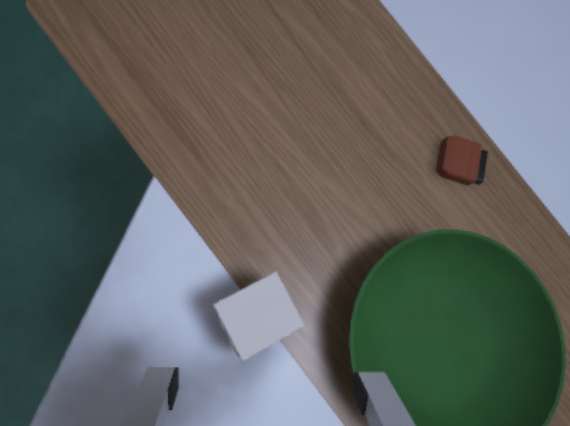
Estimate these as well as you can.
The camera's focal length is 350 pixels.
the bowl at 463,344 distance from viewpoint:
11.0 inches
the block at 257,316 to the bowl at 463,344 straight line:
6.9 inches
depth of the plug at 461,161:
12.4 inches
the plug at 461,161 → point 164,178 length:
9.4 inches
